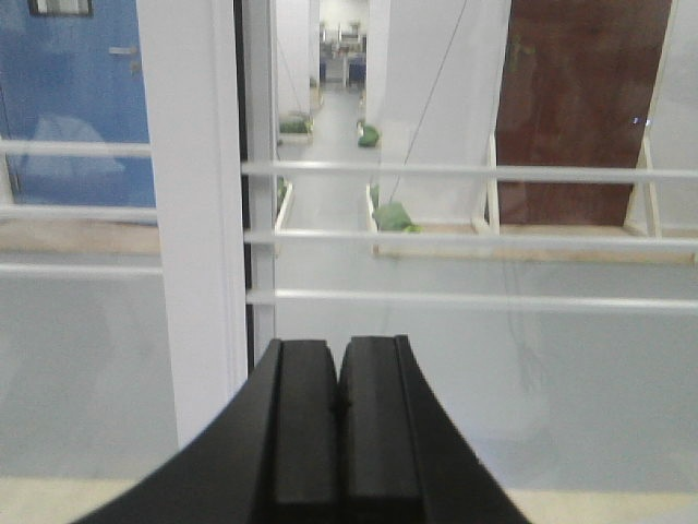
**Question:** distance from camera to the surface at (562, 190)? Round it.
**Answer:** About 50 cm

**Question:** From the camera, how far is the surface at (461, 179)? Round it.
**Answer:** About 50 cm

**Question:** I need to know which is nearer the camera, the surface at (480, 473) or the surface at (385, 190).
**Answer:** The surface at (480, 473)

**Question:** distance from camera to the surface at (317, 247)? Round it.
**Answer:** About 53 cm

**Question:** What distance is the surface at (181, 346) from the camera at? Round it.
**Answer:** About 56 cm

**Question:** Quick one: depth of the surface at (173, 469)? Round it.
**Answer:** About 7 cm

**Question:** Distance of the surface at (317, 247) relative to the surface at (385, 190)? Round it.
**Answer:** About 9 cm

